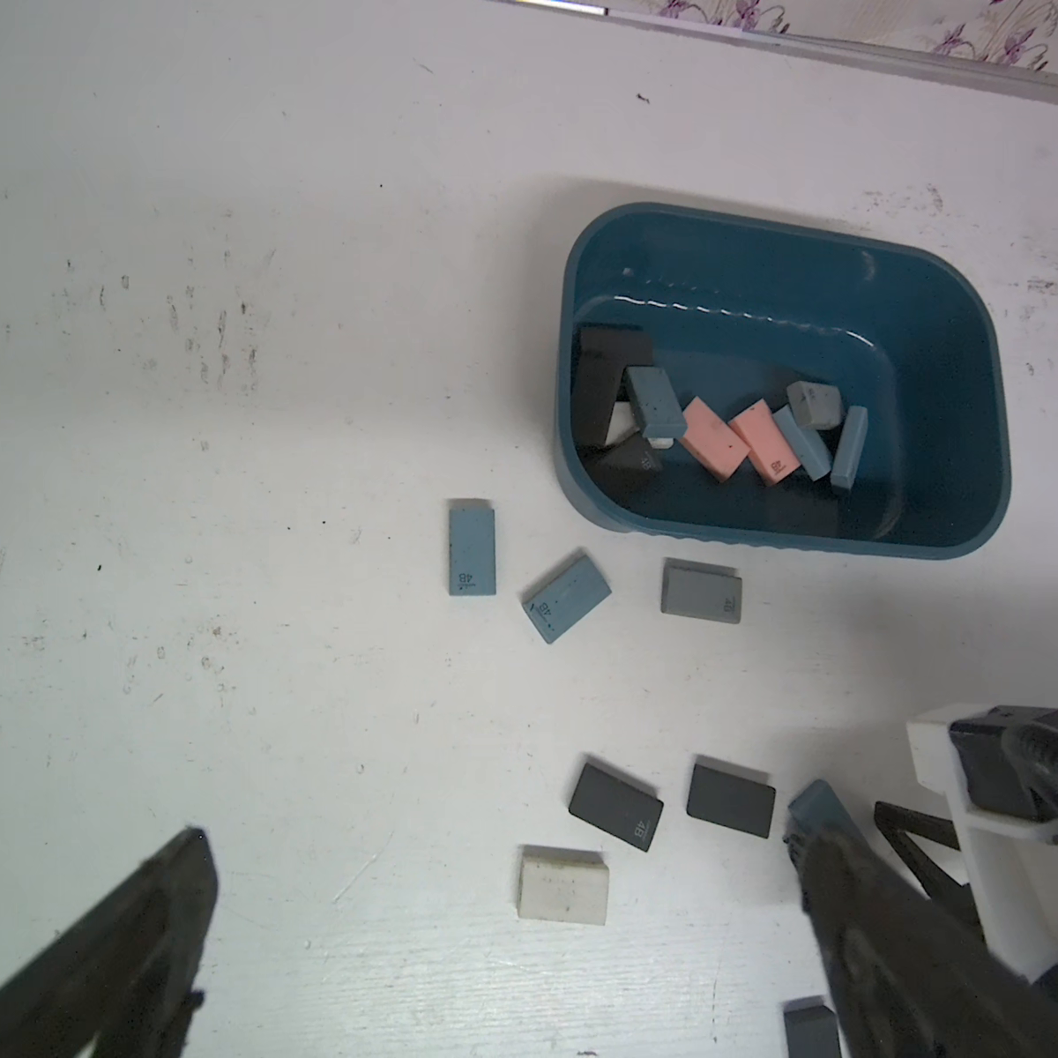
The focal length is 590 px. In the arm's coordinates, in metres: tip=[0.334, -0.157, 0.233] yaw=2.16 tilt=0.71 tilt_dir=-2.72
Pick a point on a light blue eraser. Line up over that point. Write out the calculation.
Light blue eraser: pixel (854, 431)
Going straight down, the gripper lands at: (453, 727)
Offset right in the picture ≈ 0.231 m
Offset up in the picture ≈ 0.155 m
Picture right, in the arm's axes = (cos(yaw), sin(yaw)) = (cos(2.16), sin(2.16)) = (-0.556, 0.831)
Picture up, in the arm's axes = (-sin(yaw), cos(yaw)) = (-0.831, -0.556)
Move = offset right · picture right + offset up · picture up = 0.231 · (-0.556, 0.831) + 0.155 · (-0.831, -0.556) = (-0.257, 0.106) m
Target = tip + move = (0.334, -0.157) + (-0.257, 0.106) = (0.077, -0.051) m
Length of the move = √((-0.257)² + 0.106²) = 0.278 m
Lined up before moving (within 0.02 m)? 0.278 ≥ 0.02, so no
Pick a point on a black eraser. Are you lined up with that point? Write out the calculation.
Black eraser: pixel (607, 802)
Going straight down, the gripper lands at: (453, 727)
Offset right in the picture ≈ 0.079 m
Offset up in the picture ≈ -0.036 m
Picture right, in the arm's axes = (cos(yaw), sin(yaw)) = (cos(2.16), sin(2.16)) = (-0.556, 0.831)
Picture up, in the arm's axes = (-sin(yaw), cos(yaw)) = (-0.831, -0.556)
Move = offset right · picture right + offset up · picture up = 0.079 · (-0.556, 0.831) + (-0.036) · (-0.831, -0.556) = (-0.014, 0.086) m
Target = tip + move = (0.334, -0.157) + (-0.014, 0.086) = (0.320, -0.071) m
Length of the move = √((-0.014)² + 0.086²) = 0.087 m
Lined up (within 0.02 m)? 0.087 ≥ 0.02, so no
